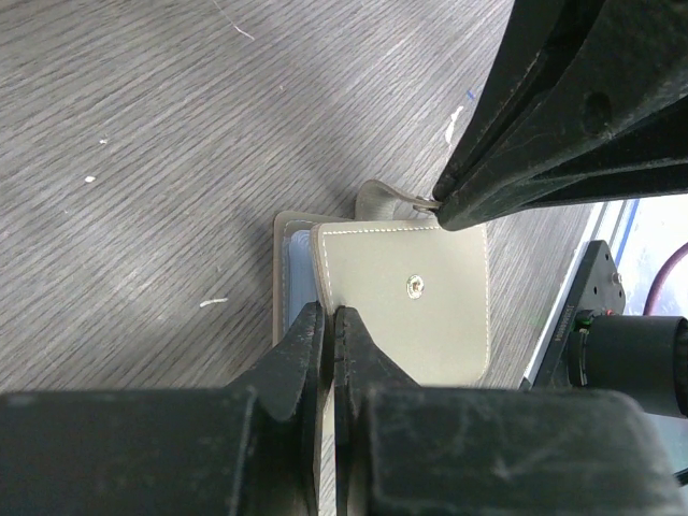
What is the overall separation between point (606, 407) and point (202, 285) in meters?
0.129

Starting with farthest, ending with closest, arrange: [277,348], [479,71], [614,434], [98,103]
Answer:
[479,71] > [98,103] > [277,348] > [614,434]

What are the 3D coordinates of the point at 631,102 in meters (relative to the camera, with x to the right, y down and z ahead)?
(0.052, -0.028, 0.084)

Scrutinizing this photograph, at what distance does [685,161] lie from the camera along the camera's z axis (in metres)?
0.117

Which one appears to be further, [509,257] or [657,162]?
[509,257]

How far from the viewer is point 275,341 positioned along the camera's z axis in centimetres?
16.1

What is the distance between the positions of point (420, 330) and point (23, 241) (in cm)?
13.0

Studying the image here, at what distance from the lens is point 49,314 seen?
11.6 centimetres

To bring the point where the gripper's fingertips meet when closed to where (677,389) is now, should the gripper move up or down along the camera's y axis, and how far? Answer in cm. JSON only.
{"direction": "down", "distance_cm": 5.7}

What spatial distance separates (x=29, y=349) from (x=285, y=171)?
0.321 ft

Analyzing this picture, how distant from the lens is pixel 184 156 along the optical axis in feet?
0.472

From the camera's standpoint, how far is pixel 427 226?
0.572ft

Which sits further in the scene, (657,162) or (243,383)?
(657,162)

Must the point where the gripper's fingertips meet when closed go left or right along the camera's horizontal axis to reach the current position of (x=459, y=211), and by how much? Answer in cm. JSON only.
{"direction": "right", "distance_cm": 4.3}

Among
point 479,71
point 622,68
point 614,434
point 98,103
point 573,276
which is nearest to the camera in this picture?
point 614,434

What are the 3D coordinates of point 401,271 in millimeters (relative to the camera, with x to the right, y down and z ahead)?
(21, 5, 167)

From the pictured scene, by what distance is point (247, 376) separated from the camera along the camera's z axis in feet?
0.288

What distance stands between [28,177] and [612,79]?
133 millimetres

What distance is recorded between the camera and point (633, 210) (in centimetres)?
45.2

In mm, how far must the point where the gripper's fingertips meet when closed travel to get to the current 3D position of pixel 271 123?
73

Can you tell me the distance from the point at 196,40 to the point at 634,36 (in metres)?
0.125

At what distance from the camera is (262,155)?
0.164 metres

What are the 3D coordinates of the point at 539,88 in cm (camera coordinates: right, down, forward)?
(4.7, -4.1, 11.3)

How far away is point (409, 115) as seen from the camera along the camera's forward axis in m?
0.224

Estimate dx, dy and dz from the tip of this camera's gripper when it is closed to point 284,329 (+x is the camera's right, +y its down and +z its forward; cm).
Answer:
(-1.5, 0.6, 1.2)

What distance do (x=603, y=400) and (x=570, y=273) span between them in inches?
13.52

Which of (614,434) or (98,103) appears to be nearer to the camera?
(614,434)
